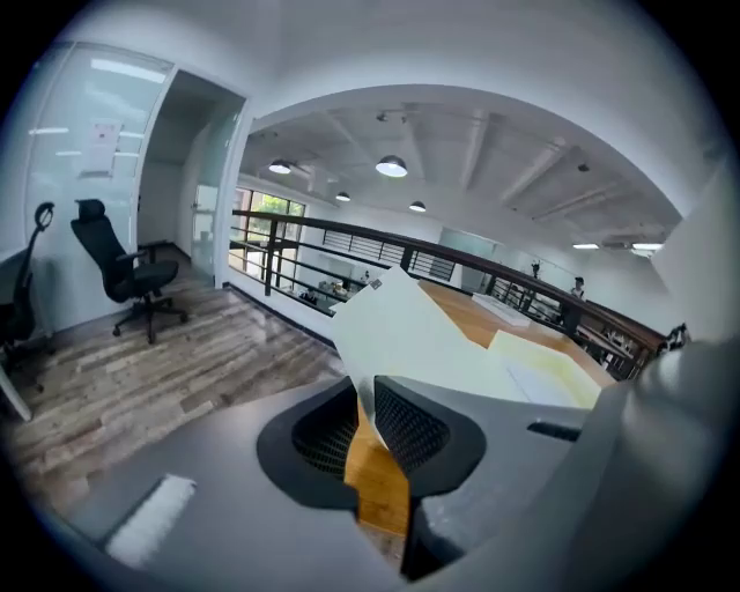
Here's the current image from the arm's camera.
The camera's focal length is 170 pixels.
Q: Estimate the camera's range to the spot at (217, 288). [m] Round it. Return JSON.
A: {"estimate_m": 1.72}
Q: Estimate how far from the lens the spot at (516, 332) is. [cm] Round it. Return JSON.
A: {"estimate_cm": 53}
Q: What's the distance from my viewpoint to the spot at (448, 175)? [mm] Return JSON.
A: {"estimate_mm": 4448}
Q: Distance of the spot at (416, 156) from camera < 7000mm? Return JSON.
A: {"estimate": true}
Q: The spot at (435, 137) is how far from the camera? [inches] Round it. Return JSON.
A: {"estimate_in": 118}
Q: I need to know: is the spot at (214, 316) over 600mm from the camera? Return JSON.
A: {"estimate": true}
